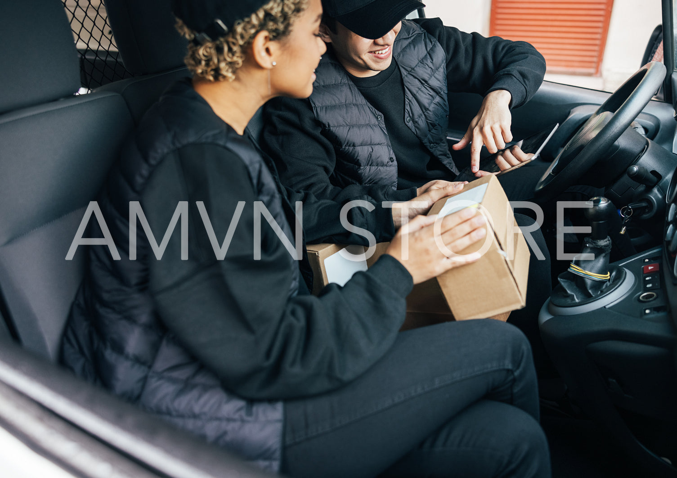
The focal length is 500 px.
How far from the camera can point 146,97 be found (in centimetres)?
118

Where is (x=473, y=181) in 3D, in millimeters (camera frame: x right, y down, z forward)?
(321, -136, 1192)

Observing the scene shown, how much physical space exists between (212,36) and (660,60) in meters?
1.73

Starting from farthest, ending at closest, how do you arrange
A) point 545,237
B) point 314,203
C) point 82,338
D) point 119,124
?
point 545,237, point 314,203, point 119,124, point 82,338

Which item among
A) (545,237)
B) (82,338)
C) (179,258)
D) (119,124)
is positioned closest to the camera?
(179,258)

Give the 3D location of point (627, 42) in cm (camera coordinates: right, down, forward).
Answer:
(225, -153, 391)

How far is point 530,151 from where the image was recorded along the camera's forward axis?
1.46 m

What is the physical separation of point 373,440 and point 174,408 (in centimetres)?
32

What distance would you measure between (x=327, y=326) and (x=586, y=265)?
28.5 inches

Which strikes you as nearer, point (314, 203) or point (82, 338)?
point (82, 338)

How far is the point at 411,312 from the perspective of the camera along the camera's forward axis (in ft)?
4.11

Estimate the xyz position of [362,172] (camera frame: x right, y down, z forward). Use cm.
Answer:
(7, -20, 154)

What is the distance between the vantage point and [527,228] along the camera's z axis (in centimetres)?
139

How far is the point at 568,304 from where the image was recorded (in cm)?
121

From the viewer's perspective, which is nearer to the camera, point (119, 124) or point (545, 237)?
point (119, 124)

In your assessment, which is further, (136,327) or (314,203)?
(314,203)

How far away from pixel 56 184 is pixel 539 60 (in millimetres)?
1571

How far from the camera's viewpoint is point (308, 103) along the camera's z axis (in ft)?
4.71

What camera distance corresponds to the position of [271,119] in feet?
4.80

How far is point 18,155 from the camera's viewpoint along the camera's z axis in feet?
2.84

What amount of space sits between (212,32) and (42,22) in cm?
37

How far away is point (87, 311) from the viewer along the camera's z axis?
91cm

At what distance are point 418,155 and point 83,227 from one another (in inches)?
42.8
